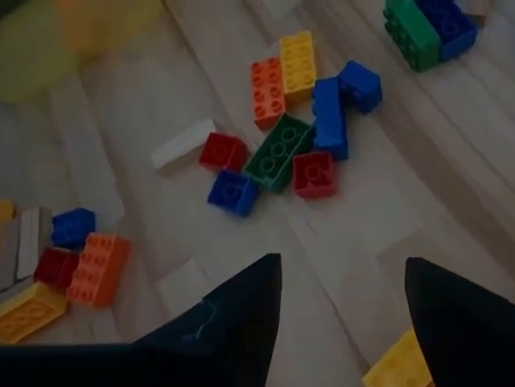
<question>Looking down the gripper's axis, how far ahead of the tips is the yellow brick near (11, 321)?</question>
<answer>6.9 inches</answer>
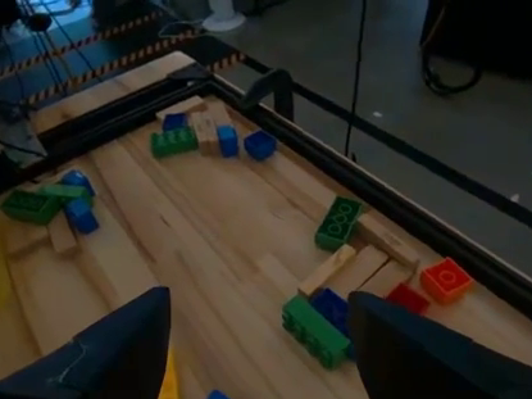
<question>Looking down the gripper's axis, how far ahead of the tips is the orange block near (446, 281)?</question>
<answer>9.8 inches</answer>
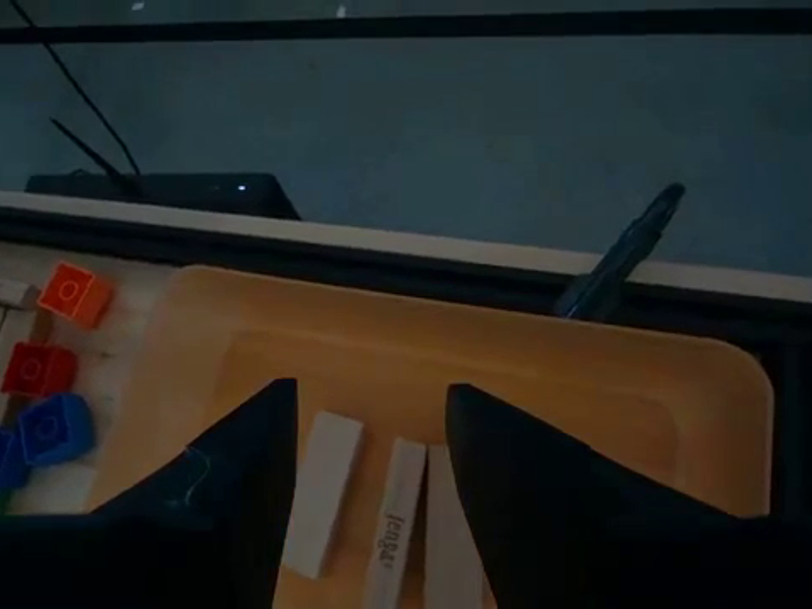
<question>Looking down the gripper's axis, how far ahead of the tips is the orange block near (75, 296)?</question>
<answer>8.9 inches</answer>
